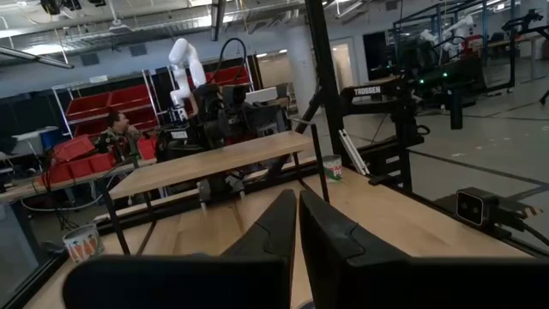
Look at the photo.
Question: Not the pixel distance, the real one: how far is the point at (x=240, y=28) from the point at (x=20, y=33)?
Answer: roughly 2919mm

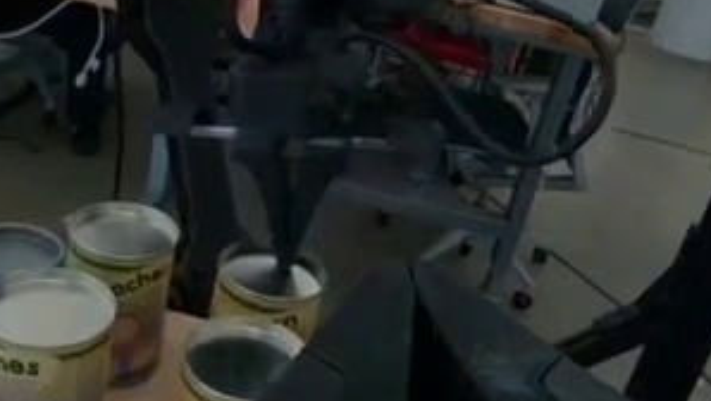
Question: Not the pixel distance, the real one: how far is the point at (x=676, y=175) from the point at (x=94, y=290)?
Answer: roughly 4204mm

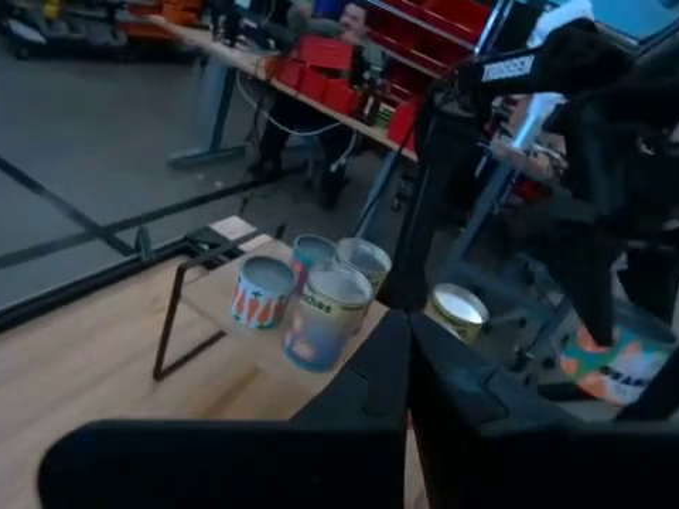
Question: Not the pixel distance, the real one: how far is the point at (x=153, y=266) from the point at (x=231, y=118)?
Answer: roughly 2801mm

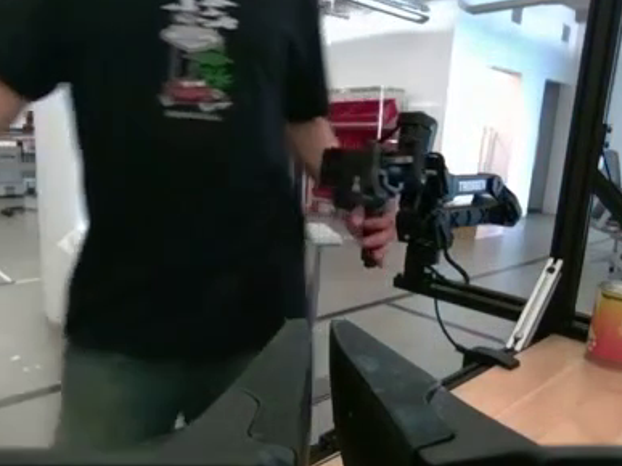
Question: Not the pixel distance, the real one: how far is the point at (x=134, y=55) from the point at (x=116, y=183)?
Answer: roughly 125mm

